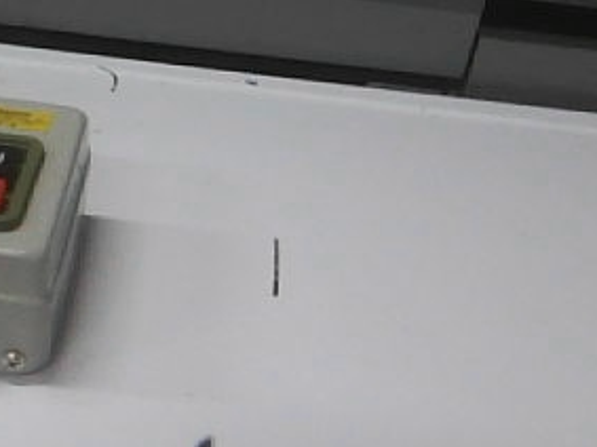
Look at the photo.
> Less than 0.8 meters from the camera: is that where pixel [72, 119] is? Return JSON.
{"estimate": true}
> Estimate the camera's range to pixel [26, 91]. (in m) Round it. Return JSON.
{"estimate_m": 0.48}
> how far away is pixel [62, 340] from the camera in this shot
(in m) Round it. Return JSON.
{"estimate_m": 0.34}
> What's the depth of pixel [448, 395] in this frame (m)? Round it. Return JSON.
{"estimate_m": 0.36}
